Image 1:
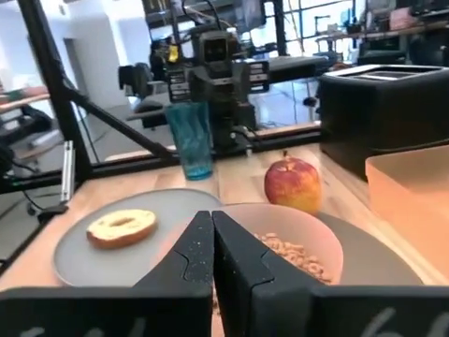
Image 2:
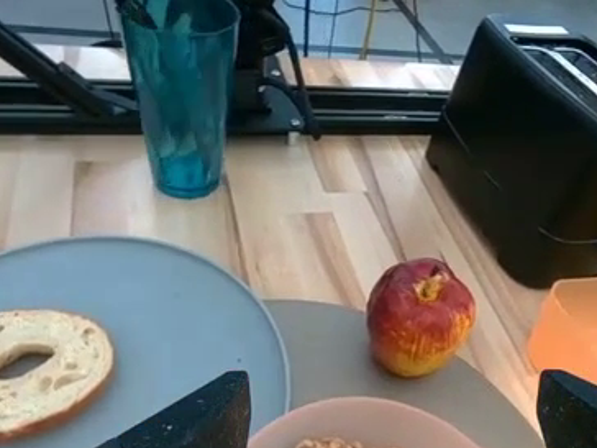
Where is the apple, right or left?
Right

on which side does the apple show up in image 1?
Right

